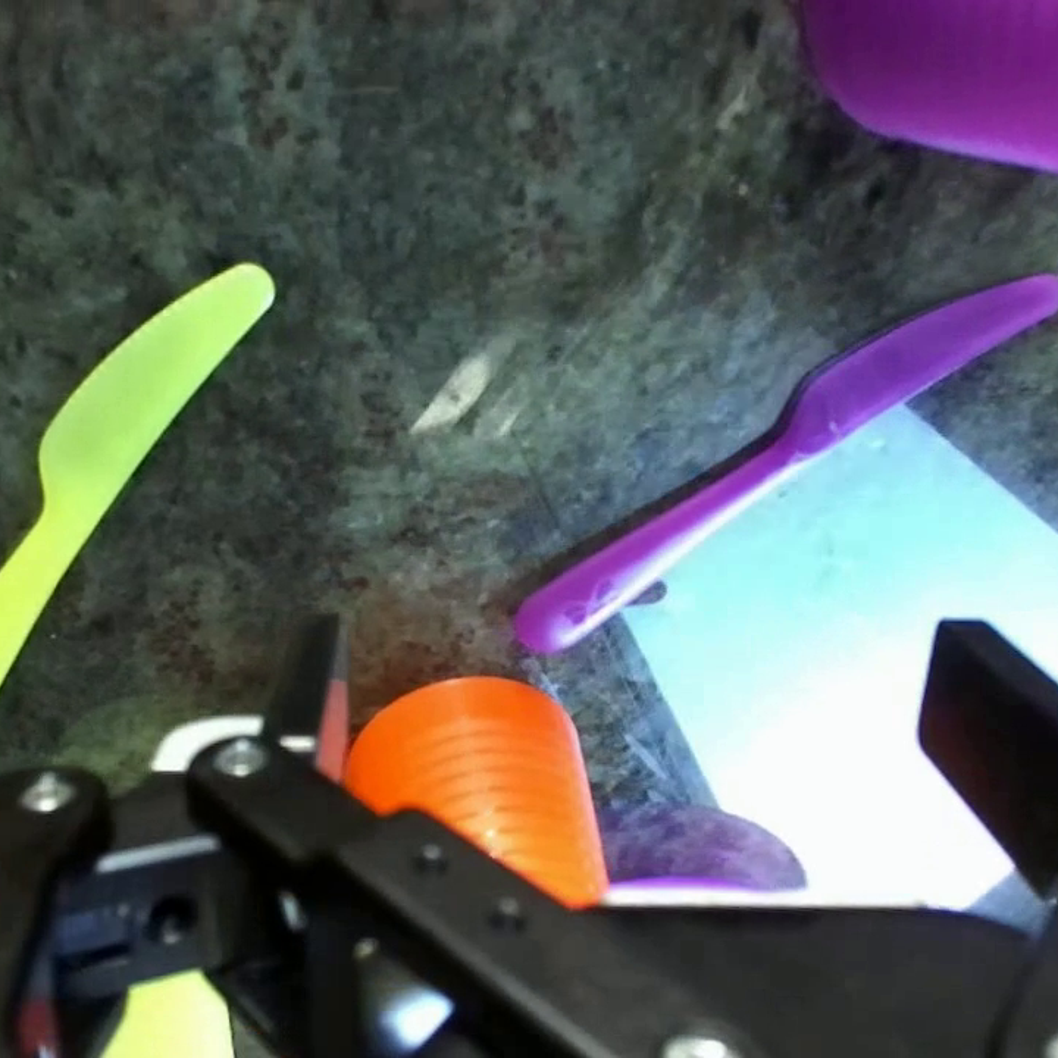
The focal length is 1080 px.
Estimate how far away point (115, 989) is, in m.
0.11
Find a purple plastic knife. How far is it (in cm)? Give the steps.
Pixel: (869, 379)
Endpoints: (514, 630), (1028, 277)
Size in pixels = √((1028 − 514)² + (630 − 277)²) = 624 px
Real size ≈ 16.7 cm
Depth = focal length × real size ÷ size in pixels = 1080 × 16.7 ÷ 624 = 28.9 cm
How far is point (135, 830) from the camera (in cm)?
11.1
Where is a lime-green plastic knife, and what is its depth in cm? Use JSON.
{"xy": [118, 413], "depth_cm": 26.4}
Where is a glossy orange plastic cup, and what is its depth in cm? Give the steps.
Pixel: (463, 754)
Endpoints: (381, 713), (596, 819)
Size in pixels = √((596 − 381)² + (819 − 713)²) = 240 px
Real size ≈ 7.1 cm
Depth = focal length × real size ÷ size in pixels = 1080 × 7.1 ÷ 240 = 31.9 cm
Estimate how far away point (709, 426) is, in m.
0.29
